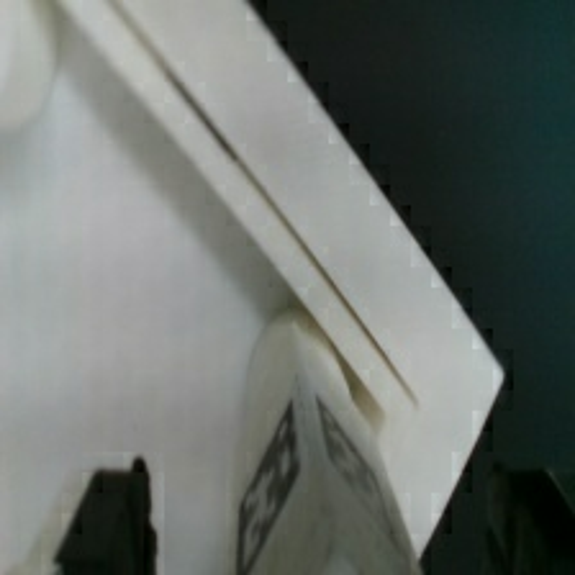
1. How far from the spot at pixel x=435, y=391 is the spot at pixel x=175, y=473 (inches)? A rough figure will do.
4 in.
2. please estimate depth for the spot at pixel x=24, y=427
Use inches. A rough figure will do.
6 in.
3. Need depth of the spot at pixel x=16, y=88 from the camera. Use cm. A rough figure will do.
12 cm.
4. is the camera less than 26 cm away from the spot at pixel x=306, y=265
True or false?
True.
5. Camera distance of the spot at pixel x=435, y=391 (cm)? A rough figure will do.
12 cm.
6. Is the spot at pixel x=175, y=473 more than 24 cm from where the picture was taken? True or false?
False.
